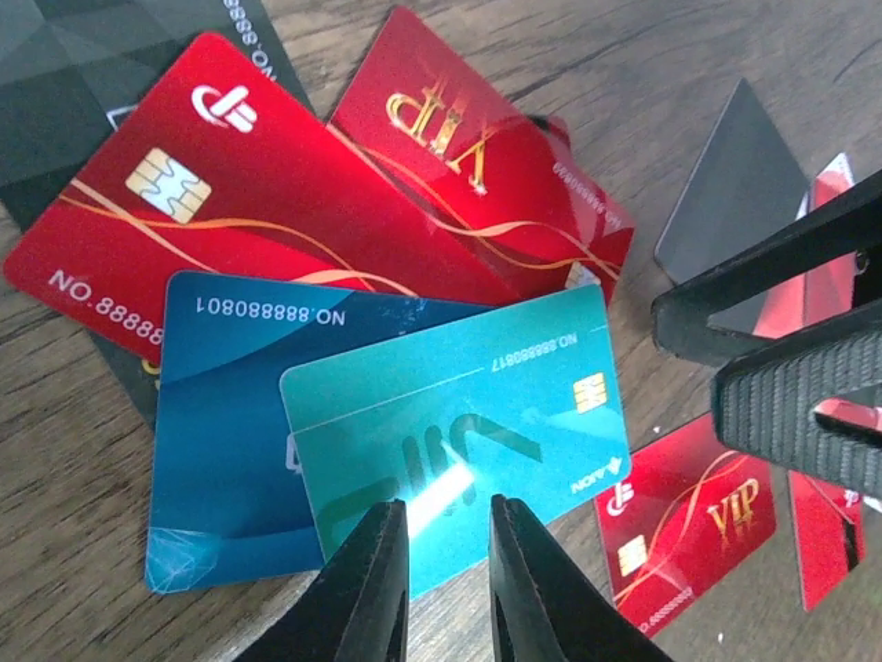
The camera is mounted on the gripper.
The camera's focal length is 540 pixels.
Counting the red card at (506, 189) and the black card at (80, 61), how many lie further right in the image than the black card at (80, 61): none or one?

One

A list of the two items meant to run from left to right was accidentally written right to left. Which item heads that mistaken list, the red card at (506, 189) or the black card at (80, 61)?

The red card

